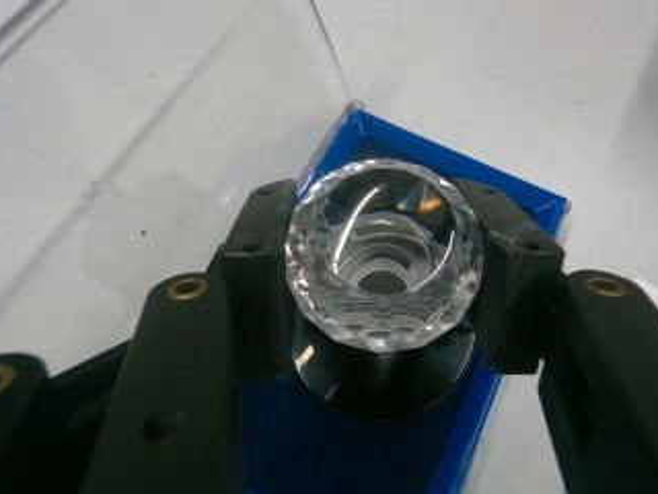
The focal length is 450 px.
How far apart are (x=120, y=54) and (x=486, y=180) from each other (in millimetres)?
163

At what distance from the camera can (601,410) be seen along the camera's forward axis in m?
0.060

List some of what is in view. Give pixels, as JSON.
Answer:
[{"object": "stamp", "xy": [383, 357]}]

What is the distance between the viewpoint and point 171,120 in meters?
0.184

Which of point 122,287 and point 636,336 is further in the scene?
point 122,287

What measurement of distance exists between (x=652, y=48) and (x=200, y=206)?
208 millimetres

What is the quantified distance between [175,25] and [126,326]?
135 millimetres

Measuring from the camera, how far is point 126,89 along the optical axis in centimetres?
19.0

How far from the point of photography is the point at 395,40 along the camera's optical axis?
0.197 meters

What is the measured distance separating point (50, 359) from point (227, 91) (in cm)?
11.9

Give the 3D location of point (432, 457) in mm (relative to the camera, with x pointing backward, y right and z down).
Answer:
(-122, 29, 59)

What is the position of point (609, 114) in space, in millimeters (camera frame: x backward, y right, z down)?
(-180, 117, -55)

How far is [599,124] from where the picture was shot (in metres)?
0.178

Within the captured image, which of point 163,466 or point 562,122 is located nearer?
point 163,466

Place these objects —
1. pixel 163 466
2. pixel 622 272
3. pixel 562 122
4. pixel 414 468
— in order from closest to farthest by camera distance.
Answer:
pixel 163 466 < pixel 414 468 < pixel 622 272 < pixel 562 122

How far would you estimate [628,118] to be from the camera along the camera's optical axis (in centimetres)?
17.9

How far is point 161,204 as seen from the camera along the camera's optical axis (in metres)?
0.170

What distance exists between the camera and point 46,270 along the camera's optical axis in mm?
161
